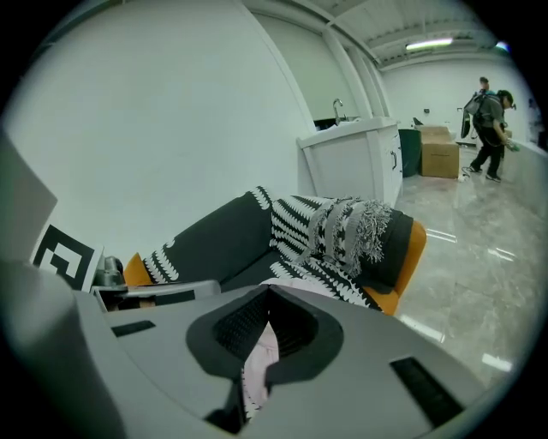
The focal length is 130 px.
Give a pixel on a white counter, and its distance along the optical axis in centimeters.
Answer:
(351,163), 58.2 centimeters

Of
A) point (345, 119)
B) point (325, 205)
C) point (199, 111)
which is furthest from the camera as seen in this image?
point (345, 119)

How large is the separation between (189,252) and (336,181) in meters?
0.855

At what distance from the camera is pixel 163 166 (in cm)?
43.5

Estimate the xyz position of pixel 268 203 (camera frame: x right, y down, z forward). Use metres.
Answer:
(-0.021, -0.082, 0.621)

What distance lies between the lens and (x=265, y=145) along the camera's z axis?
0.652m

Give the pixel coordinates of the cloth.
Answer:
[260, 364]

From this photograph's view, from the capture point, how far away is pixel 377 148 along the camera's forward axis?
0.442m

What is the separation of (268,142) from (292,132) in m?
0.200

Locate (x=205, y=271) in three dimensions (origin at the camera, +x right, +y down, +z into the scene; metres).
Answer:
(-0.297, 0.223, 0.510)

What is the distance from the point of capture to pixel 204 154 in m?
0.515

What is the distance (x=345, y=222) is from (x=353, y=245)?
0.064 meters

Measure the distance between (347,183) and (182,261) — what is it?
3.005 feet

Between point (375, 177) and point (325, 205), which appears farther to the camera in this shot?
point (375, 177)

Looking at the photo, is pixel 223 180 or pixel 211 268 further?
pixel 223 180

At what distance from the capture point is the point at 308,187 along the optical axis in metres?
0.859

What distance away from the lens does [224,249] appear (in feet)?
1.790

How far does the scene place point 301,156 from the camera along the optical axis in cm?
78.5

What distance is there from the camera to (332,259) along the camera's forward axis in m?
0.393
